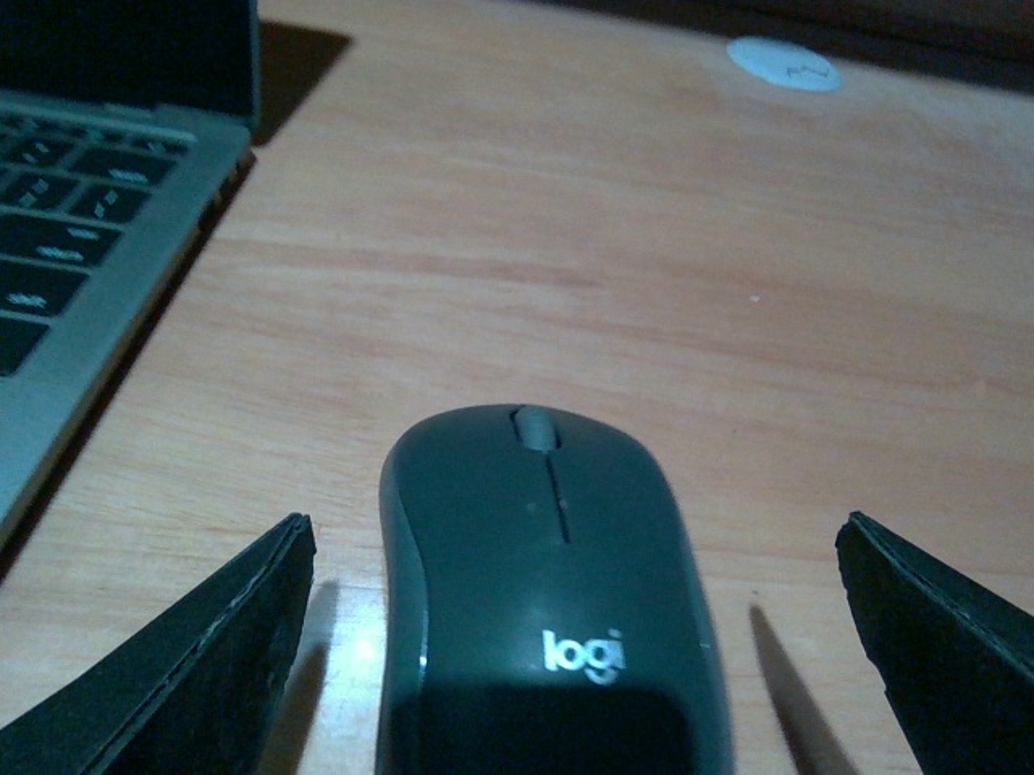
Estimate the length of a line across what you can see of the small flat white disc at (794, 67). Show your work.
Actual size ≈ 7.0 cm
Edge pixels: (725, 50), (841, 79)
Size in the image = sqrt((841 - 725)^2 + (79 - 50)^2) = 120 px
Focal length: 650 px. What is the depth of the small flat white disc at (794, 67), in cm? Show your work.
Depth = focal length * actual size / size in the image = 650 * 7.0 / 120 = 37.9 cm
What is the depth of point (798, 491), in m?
0.168
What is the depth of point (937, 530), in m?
0.166
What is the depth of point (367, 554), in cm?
13.6
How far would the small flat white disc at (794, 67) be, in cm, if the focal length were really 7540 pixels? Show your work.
Depth = focal length * actual size / size in the image = 7540 * 7.0 / 120 = 439.8 cm
